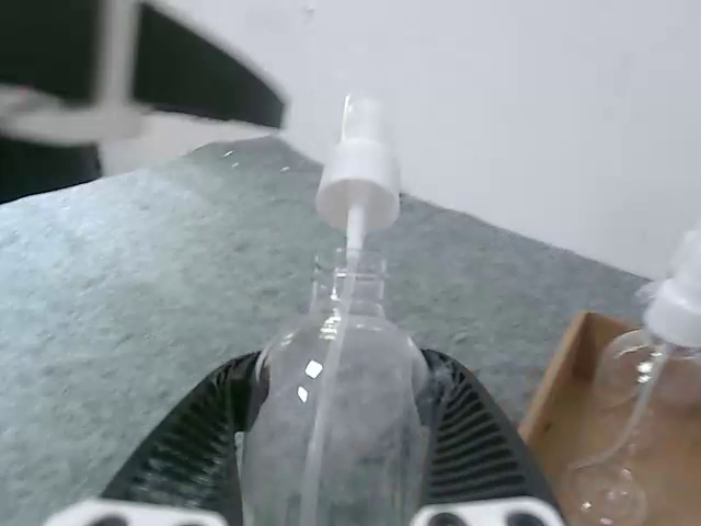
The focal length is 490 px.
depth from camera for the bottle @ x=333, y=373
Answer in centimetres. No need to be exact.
The camera is 11 cm from the bottle @ x=333, y=373.
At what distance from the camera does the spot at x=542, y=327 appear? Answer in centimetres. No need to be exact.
38 cm from the camera.
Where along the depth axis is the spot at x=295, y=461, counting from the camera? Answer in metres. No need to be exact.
Depth: 0.11 m.
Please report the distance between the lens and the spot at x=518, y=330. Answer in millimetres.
I'd say 380 mm.
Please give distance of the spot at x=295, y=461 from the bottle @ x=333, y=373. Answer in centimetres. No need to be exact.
About 2 cm apart.
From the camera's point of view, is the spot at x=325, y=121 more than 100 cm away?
no
